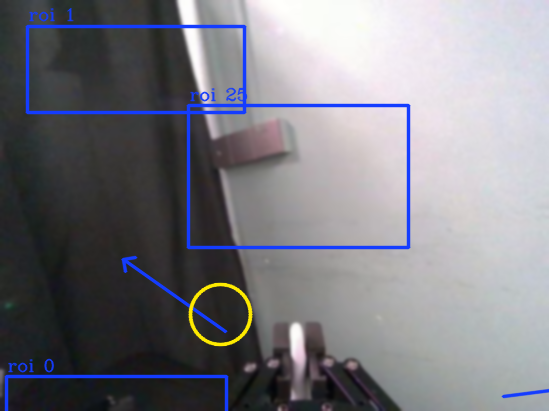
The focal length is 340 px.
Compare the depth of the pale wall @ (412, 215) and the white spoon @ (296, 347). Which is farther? the pale wall
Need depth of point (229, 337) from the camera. 102.7 centimetres
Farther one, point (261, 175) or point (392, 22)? point (261, 175)
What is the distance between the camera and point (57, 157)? 79.9 centimetres
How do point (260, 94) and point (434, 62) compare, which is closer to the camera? point (434, 62)
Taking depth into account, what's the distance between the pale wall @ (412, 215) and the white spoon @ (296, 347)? 64.6 centimetres
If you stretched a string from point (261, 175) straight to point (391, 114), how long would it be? 38.6 centimetres
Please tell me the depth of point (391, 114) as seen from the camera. 71.0 centimetres
